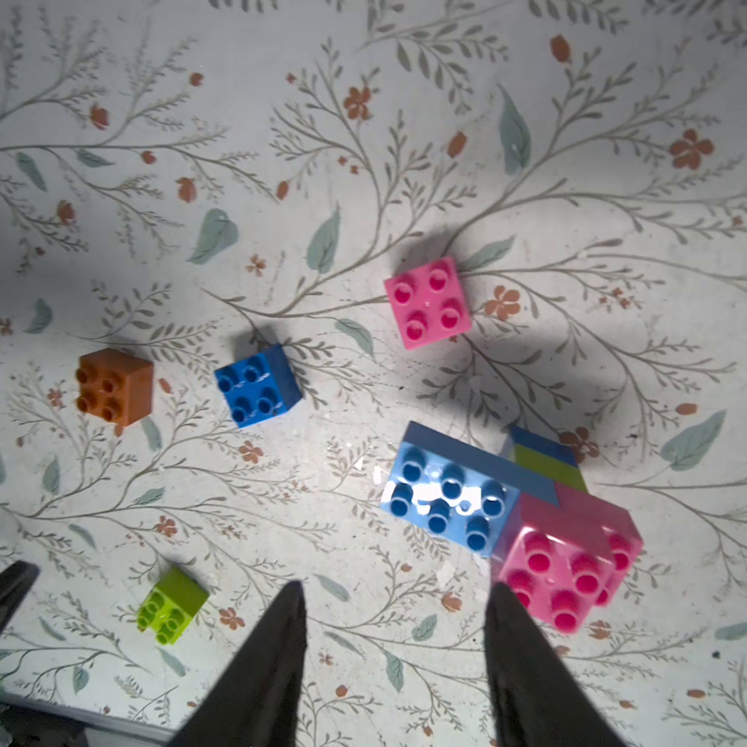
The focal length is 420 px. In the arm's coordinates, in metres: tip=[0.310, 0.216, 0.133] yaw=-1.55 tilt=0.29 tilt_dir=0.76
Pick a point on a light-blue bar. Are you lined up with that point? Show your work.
Light-blue bar: at (444, 499)
Where the gripper would land: (439, 461)
Offset right in the image ~ 0.003 m
Offset up in the image ~ -0.015 m
Image right, in the arm's axes = (cos(yaw), sin(yaw)) = (cos(-1.55), sin(-1.55)) = (0.021, -1.000)
Image up, in the arm's axes = (-sin(yaw), cos(yaw)) = (1.000, 0.021)
Move = offset right * image right + offset up * image up = 0.003 * (0.021, -1.000) + (-0.015) * (1.000, 0.021) = (-0.015, -0.003) m
New position = tip + move = (0.310, 0.216) + (-0.015, -0.003) = (0.295, 0.213) m
Length of the move = sqrt((-0.015)**2 + (-0.003)**2) = 0.015 m
Lined up (within 0.02 m)? 0.015 < 0.02, so yes
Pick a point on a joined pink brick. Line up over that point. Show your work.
Joined pink brick: at (564, 568)
Where the gripper would land: (439, 461)
Offset right in the image ~ 0.046 m
Offset up in the image ~ -0.024 m
Image right, in the arm's axes = (cos(yaw), sin(yaw)) = (cos(-1.55), sin(-1.55)) = (0.021, -1.000)
Image up, in the arm's axes = (-sin(yaw), cos(yaw)) = (1.000, 0.021)
Move = offset right * image right + offset up * image up = 0.046 * (0.021, -1.000) + (-0.024) * (1.000, 0.021) = (-0.023, -0.047) m
New position = tip + move = (0.310, 0.216) + (-0.023, -0.047) = (0.287, 0.169) m
Length of the move = sqrt((-0.023)**2 + (-0.047)**2) = 0.052 m
Lined up to begin with (within 0.02 m)? 0.052 >= 0.02, so no
